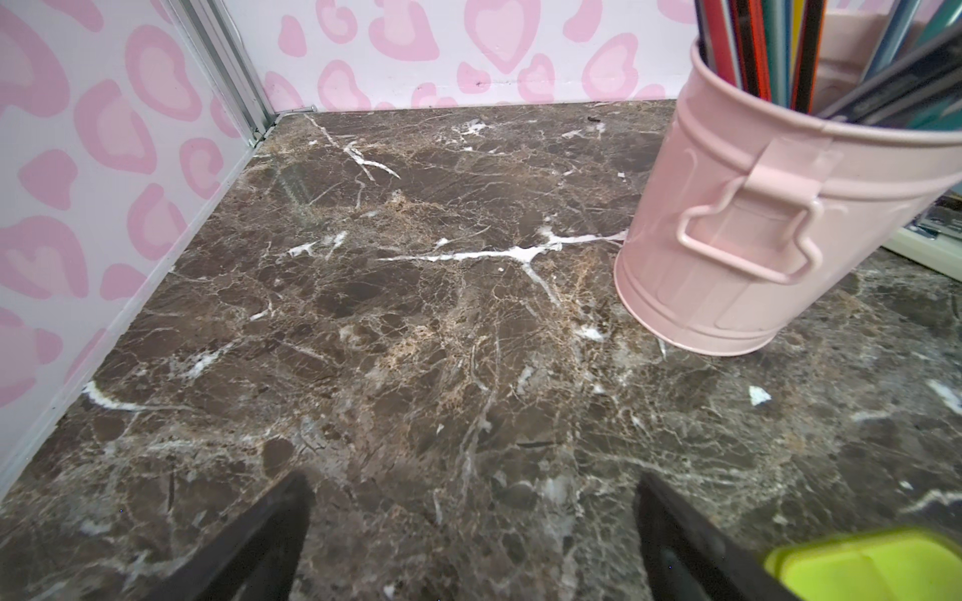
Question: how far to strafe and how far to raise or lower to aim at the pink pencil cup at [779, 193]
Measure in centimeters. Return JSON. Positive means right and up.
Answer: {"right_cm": 9.9, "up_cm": 6.8}

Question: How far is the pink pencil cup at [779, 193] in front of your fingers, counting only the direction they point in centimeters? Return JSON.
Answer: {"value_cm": 4.8}

